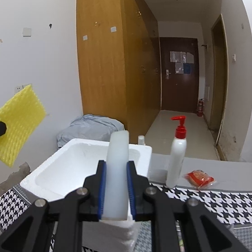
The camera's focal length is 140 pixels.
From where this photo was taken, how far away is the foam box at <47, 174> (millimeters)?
Approximately 206 mm

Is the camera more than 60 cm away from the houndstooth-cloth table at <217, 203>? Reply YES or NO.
NO

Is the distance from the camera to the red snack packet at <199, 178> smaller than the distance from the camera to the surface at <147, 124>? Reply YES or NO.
YES

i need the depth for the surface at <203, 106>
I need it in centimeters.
Approximately 317.5 cm

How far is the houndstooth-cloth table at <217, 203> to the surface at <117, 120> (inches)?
Approximately 51.3 in

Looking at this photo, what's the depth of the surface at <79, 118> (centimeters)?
Approximately 161.1 cm

